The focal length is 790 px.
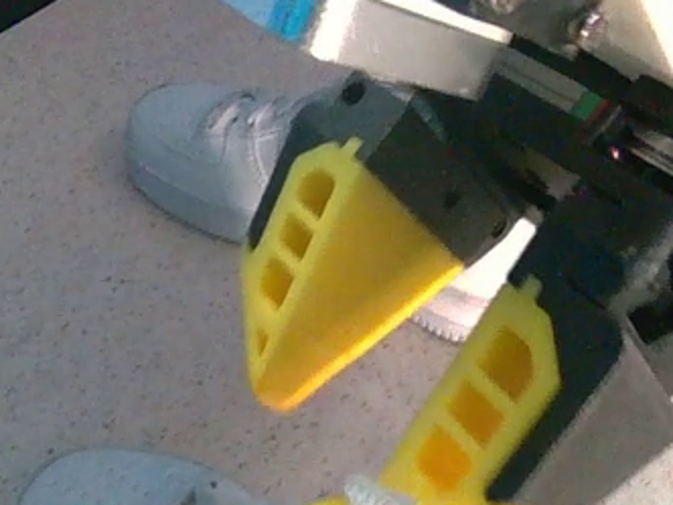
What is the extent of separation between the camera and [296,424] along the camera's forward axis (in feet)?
1.271

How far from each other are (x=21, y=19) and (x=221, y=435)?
0.439 meters

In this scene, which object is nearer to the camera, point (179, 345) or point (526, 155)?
point (526, 155)

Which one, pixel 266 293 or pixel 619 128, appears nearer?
pixel 619 128

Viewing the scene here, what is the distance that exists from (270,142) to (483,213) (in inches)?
9.55

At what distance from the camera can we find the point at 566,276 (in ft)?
0.426

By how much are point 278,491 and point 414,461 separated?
0.756 feet

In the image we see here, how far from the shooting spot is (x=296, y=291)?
0.570ft

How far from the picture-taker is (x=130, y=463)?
1.022 ft

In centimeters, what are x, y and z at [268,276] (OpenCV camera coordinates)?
(-1.6, 0.6, 18.3)

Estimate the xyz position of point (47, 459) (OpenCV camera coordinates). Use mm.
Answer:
(-136, 97, 374)

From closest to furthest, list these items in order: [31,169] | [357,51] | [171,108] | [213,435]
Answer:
1. [357,51]
2. [213,435]
3. [171,108]
4. [31,169]

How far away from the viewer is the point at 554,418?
0.127 m

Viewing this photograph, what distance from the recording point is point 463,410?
0.469 ft

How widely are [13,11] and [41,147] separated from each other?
0.177 meters

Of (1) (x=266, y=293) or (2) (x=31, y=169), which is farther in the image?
(2) (x=31, y=169)

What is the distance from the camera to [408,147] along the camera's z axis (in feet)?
0.556

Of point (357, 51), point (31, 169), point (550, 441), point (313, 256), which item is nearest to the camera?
point (357, 51)

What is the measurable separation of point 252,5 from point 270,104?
0.334 m

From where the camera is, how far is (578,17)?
0.109 meters

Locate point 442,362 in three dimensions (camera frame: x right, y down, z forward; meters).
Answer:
(0.056, 0.057, 0.413)

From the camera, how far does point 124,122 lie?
557 mm

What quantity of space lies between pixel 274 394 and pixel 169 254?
0.971 feet
